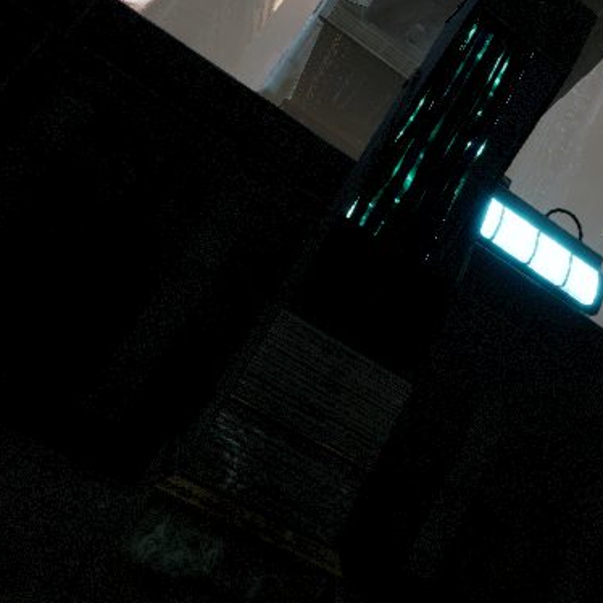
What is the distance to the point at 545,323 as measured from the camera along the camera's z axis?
10.4 ft

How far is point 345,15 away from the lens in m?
11.5

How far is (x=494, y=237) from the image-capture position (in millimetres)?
3030

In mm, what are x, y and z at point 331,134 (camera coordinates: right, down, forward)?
(1094, -6112, 18058)

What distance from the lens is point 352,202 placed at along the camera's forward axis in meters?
2.14

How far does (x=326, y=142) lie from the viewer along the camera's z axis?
9.49 ft

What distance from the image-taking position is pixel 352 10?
11507mm

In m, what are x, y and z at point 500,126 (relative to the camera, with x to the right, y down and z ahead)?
(1.09, -0.96, 2.62)

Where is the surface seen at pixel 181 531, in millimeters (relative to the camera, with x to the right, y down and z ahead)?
(-395, 767, 1979)

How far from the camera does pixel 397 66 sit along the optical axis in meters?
11.7

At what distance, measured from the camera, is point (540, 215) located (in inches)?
124

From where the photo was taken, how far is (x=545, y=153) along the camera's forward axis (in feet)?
211
